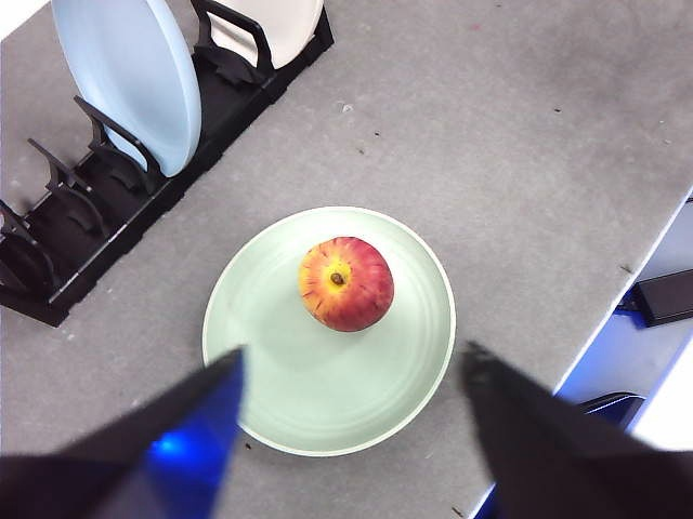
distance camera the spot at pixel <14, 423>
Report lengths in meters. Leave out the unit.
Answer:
0.421
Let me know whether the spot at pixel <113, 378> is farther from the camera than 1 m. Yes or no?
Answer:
No.
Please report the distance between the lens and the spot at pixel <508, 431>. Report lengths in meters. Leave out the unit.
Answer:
0.101
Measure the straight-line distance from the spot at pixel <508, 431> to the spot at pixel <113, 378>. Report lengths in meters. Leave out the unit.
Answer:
0.405
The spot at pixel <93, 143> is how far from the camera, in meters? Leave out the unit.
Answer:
0.514
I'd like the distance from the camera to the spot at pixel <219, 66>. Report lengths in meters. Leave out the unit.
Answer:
0.543
